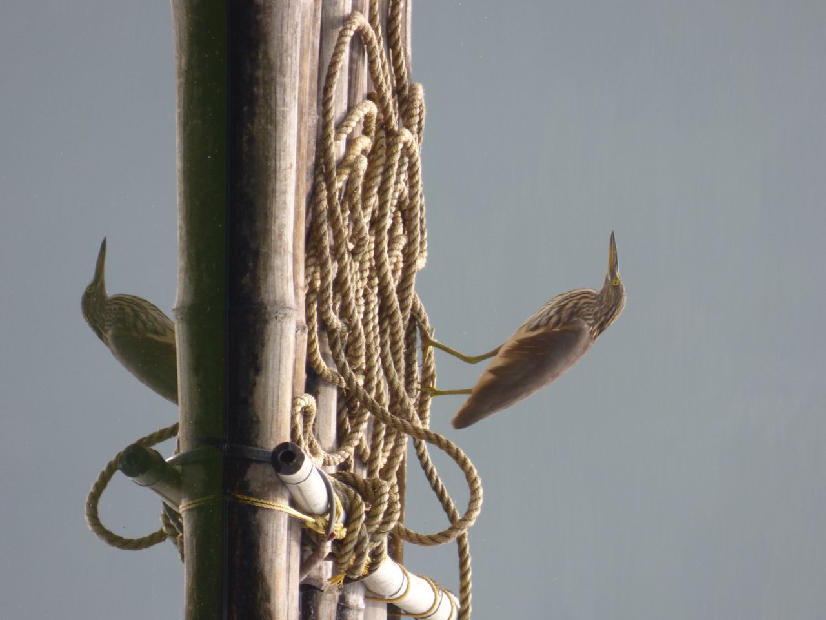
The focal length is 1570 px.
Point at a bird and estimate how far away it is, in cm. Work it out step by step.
Pixel: (537, 346)
Edge pixels: (451, 421), (621, 285)
Size in the image = sqrt((621 - 451)^2 + (421 - 285)^2) = 218 px
Real size ≈ 31.5 cm
Depth = focal length * real size / size in the image = 1570 * 31.5 / 218 = 226.9 cm
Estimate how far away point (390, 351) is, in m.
1.96
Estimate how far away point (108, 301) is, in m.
1.76
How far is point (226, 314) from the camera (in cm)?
161.5
